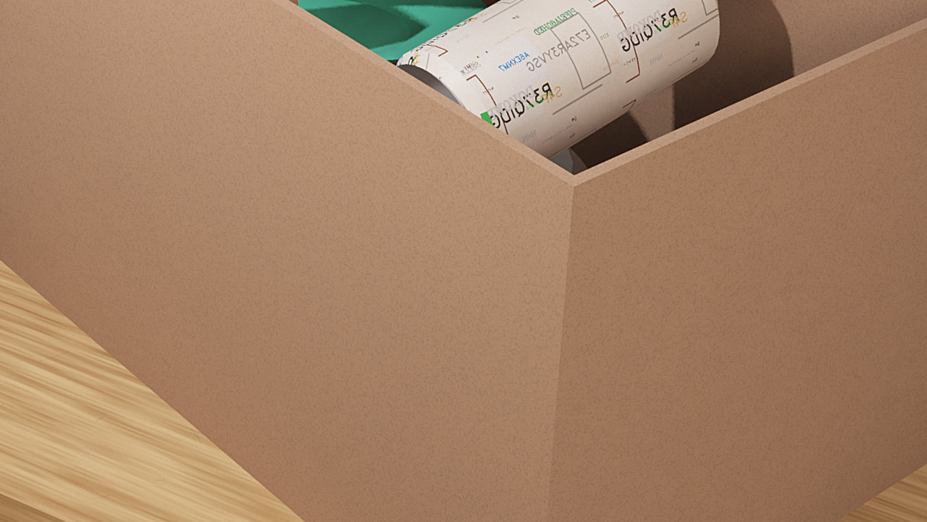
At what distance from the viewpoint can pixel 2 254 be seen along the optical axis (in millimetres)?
947

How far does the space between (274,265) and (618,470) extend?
0.500 feet

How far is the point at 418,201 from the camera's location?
0.67m

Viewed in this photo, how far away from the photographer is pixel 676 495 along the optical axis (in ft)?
2.40

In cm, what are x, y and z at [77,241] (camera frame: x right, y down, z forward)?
(-16.3, -0.8, 88.1)

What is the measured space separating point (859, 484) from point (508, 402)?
0.21m

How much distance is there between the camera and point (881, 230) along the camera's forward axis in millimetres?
743

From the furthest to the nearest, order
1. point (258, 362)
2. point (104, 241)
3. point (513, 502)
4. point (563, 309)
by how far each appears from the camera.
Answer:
point (104, 241), point (258, 362), point (513, 502), point (563, 309)

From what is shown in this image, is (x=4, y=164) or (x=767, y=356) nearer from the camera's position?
(x=767, y=356)

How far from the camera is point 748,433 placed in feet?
2.44

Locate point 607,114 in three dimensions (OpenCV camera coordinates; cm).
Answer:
(5.7, -5.8, 83.2)

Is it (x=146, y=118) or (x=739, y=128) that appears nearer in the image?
(x=739, y=128)

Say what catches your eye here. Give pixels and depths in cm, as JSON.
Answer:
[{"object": "jar", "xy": [565, 62], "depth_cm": 80.8}]

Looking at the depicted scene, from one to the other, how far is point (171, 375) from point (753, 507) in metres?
0.25

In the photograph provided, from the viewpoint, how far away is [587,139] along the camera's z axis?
3.301 ft

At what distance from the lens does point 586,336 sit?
0.65 metres

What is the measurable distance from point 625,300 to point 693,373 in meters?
0.06

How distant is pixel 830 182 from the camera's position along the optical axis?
70.4 centimetres
